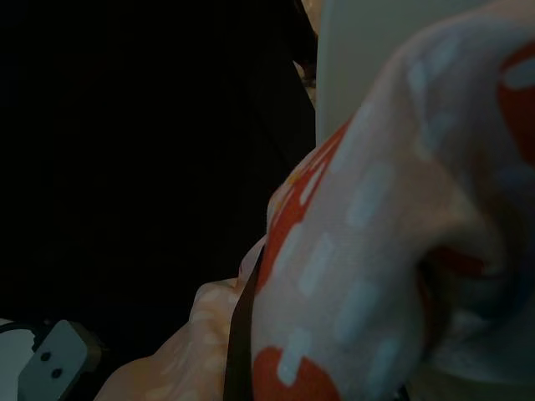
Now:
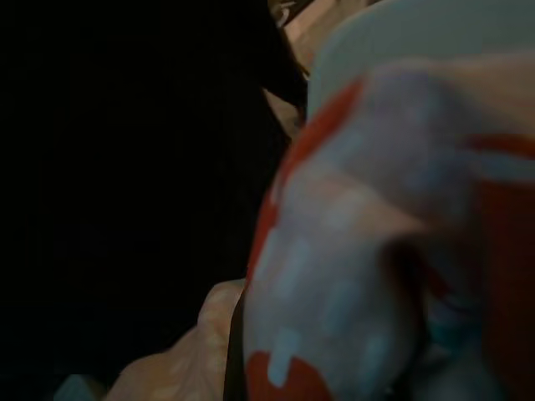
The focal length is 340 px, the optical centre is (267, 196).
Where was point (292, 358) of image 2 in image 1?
moved
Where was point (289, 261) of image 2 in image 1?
moved
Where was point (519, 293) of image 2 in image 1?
on the gripper
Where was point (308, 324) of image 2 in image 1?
moved
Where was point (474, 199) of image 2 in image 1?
on the gripper
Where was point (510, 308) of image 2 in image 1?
on the gripper
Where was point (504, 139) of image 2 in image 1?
on the gripper
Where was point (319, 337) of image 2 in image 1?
moved
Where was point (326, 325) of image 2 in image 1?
moved
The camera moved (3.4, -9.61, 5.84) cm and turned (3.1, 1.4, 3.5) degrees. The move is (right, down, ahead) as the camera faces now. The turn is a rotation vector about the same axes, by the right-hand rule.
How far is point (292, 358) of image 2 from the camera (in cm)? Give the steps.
In image 1: it moved, so can't triangulate
Estimated depth ≈ 6.4 cm
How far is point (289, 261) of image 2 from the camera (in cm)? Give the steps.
In image 1: it moved, so can't triangulate
Estimated depth ≈ 6.7 cm
